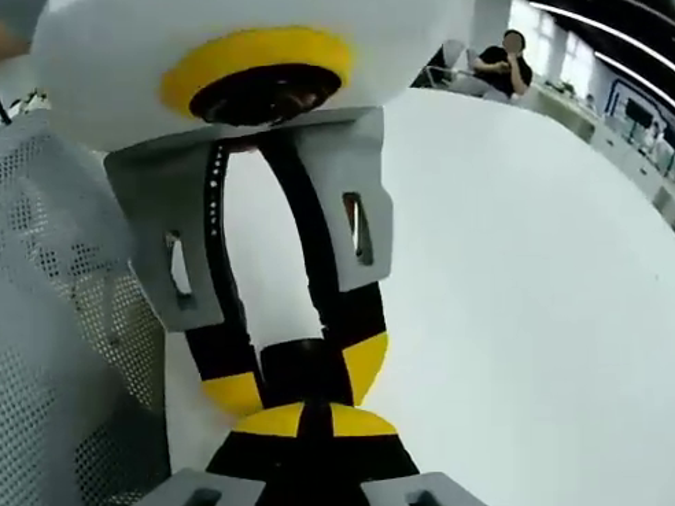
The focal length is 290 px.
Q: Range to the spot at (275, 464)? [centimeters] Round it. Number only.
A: 6
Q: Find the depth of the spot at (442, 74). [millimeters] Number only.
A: 1993
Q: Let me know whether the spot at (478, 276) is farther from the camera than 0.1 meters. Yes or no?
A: Yes.
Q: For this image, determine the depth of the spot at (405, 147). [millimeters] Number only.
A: 360
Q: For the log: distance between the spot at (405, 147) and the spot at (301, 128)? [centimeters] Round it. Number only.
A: 31
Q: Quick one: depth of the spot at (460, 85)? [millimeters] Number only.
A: 1804
